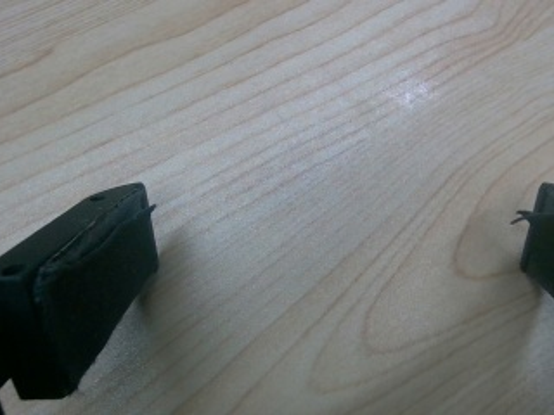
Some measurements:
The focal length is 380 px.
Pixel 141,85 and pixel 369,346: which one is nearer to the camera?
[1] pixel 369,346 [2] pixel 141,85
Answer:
1
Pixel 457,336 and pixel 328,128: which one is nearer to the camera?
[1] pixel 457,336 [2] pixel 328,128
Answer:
1
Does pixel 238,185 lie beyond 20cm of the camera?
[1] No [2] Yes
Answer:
1
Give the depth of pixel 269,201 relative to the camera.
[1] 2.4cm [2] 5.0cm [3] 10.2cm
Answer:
3
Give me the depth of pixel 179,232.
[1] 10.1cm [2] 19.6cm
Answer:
1
